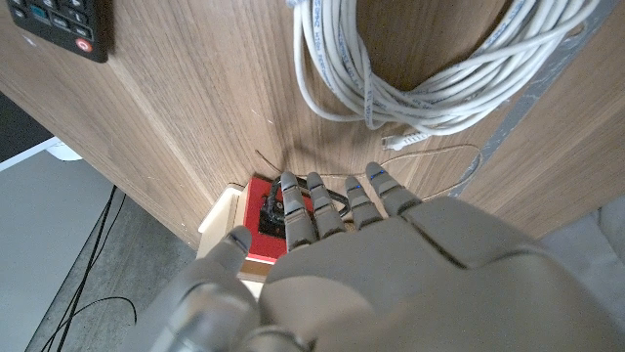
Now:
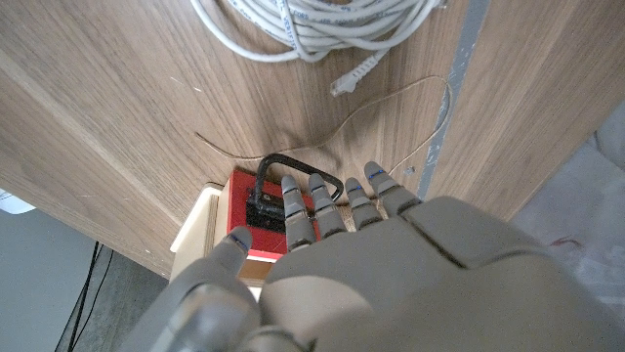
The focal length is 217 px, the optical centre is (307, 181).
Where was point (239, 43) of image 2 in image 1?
[316, 97]
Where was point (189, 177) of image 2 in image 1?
[238, 179]
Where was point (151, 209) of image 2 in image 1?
[199, 196]
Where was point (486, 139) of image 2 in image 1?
[501, 196]
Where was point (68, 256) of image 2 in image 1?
[86, 193]
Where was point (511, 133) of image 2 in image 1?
[524, 196]
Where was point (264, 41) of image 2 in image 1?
[337, 99]
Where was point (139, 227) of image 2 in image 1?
[183, 206]
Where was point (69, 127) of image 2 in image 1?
[157, 129]
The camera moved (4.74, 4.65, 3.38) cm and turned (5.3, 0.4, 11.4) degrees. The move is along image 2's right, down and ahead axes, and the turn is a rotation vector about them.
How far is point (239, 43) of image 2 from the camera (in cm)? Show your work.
Match in image 1: (316, 97)
Lens distortion: small, but non-square pixels can throw off triangulation
Depth ≈ 16.9 cm
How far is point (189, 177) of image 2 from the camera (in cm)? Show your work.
Match in image 1: (238, 179)
Lens distortion: small
Corrected for the turn = (238, 179) rotated by (-5.3, -0.4, -11.4) degrees = (239, 213)
Shift in x = 239 - 189 = 50 px
Pixels from centre = 239 - 307 = -68 px
Depth = (focal length × move right - pixels from centre × move ahead) / shift = (217 × 4.74 - (-68) × 3.38) / 50 = (1028.58 - (-229.84)) / 50 = 1258.42 / 50 = 25.2 cm
